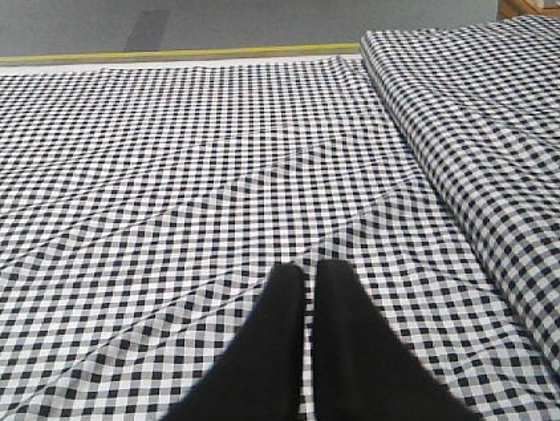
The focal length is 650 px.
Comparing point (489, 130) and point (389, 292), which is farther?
point (489, 130)

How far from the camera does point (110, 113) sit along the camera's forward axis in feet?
4.20

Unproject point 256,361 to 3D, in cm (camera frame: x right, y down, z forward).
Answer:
(-0.3, 1.9, 8.5)

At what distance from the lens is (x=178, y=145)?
1.15m

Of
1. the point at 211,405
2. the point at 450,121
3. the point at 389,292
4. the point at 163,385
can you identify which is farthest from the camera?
the point at 450,121

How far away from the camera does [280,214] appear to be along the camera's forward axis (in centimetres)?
95.0

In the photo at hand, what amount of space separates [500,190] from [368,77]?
0.61m

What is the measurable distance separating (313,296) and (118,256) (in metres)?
0.82

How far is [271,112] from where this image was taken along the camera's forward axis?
1253mm

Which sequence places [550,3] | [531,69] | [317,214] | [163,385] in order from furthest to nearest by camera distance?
[550,3] > [531,69] > [317,214] > [163,385]

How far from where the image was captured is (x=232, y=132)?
118.5cm

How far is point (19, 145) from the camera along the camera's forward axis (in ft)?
3.88

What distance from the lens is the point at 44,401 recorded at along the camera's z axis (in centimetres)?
67.8

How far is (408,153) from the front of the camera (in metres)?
1.08

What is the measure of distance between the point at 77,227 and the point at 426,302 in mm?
495

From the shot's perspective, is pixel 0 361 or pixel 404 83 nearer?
pixel 0 361

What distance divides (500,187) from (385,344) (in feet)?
2.63

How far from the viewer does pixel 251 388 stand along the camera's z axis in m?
0.08

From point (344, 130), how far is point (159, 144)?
32.8 cm

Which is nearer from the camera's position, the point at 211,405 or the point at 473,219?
the point at 211,405

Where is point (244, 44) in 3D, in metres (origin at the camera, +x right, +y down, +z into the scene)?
(-0.176, -0.823, 3.202)

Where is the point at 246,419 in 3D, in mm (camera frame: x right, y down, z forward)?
(-3, 22, 72)

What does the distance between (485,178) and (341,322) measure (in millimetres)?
821
